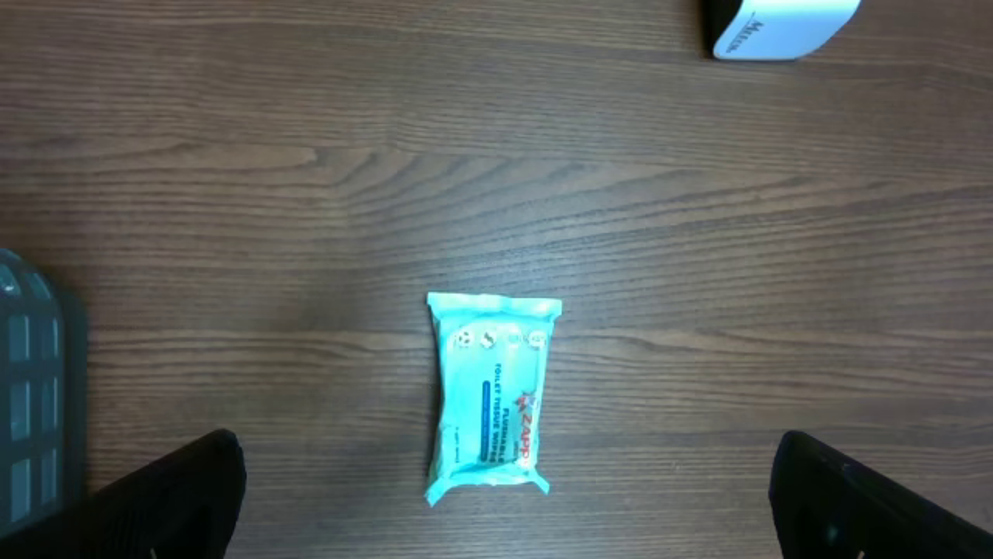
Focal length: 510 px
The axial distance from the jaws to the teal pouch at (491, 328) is 21 cm.
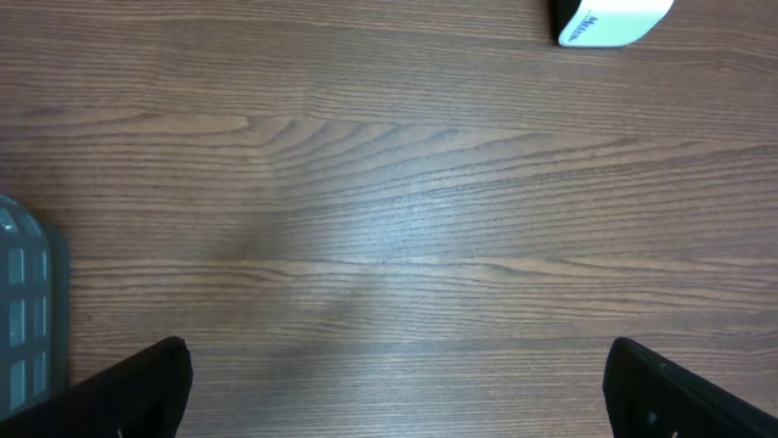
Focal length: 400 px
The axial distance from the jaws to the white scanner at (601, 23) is 33 cm.
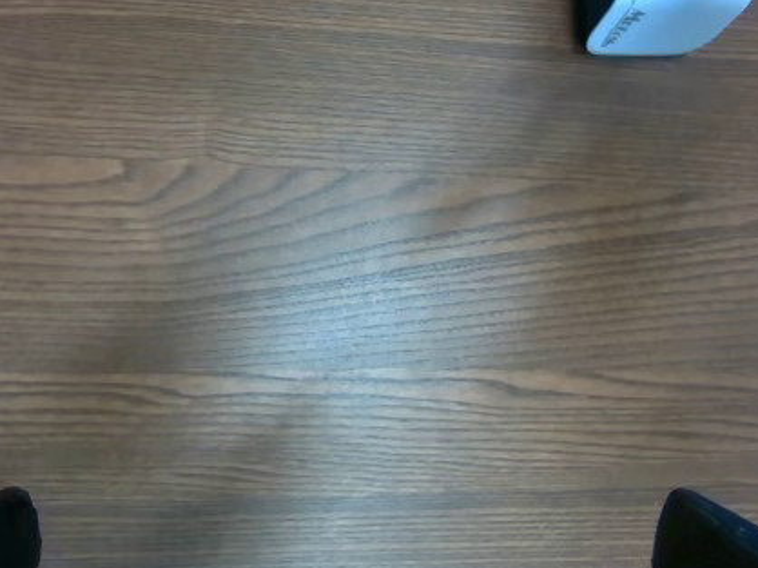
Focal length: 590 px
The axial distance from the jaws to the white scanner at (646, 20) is 33 cm.
